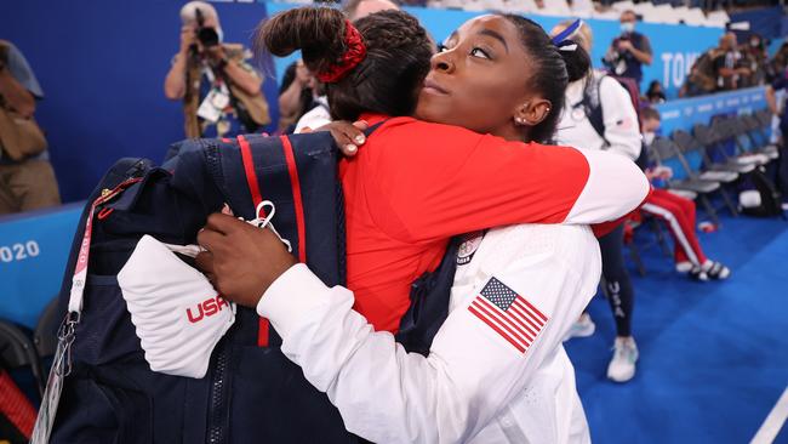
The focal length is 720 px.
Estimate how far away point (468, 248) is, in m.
1.098
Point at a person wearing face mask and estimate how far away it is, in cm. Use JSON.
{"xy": [620, 136], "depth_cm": 278.5}
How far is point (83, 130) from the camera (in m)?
3.485
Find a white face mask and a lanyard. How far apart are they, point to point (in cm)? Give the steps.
White face mask: at (173, 309), depth ≈ 90.8 cm
Lanyard: at (86, 251), depth ≈ 94.4 cm
Offset in the image plane ≈ 14.4 cm
Depth offset = 94.4 - 90.8 = 3.6 cm
Total distance = sqrt(offset in the image plane^2 + depth offset^2) = sqrt(14.4^2 + 3.6^2) = 14.8 cm
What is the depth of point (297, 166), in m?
0.967
